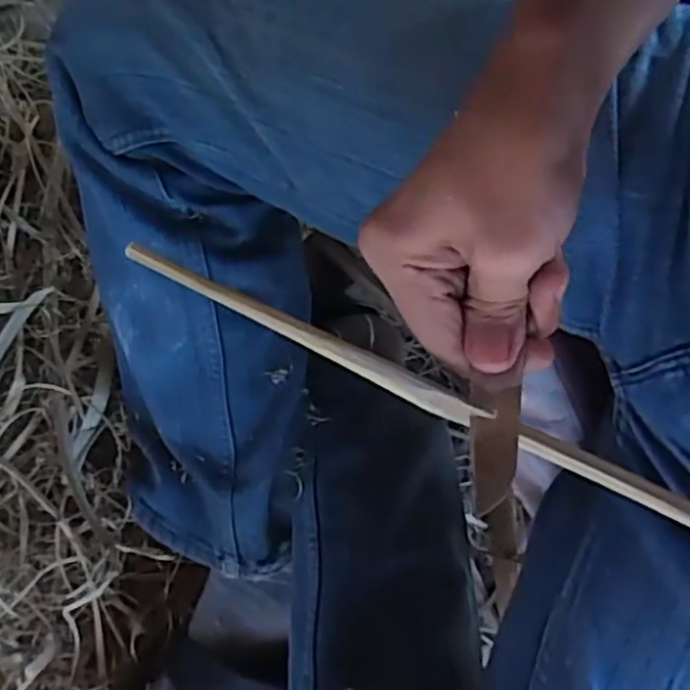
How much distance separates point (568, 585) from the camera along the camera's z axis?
1.231ft

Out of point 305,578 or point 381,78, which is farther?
point 305,578

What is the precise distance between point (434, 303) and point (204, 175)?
24.1 centimetres

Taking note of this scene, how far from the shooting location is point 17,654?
0.551 meters

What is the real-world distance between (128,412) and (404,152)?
315 mm

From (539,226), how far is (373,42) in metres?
0.195

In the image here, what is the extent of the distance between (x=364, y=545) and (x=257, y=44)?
326 mm

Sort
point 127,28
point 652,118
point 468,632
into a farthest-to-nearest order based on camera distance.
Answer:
1. point 468,632
2. point 127,28
3. point 652,118

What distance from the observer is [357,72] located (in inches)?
14.85

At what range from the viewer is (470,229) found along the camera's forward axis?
0.240 metres

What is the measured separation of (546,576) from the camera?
0.391 m

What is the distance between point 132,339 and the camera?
51.2cm

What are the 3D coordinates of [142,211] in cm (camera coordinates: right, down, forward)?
(-13.3, -8.8, 45.6)

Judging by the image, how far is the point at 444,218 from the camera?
246 millimetres

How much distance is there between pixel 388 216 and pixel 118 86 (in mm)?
235

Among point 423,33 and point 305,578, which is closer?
point 423,33

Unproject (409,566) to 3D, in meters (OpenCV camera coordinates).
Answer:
(0.044, 0.151, 0.496)

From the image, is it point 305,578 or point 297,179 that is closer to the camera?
point 297,179

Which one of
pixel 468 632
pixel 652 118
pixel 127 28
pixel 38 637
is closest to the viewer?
pixel 652 118

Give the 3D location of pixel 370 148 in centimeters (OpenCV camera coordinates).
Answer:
(1.4, -10.9, 38.9)

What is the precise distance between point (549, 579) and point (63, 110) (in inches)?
15.54

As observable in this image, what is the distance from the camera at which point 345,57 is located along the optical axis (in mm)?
378

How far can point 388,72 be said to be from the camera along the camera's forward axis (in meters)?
0.376
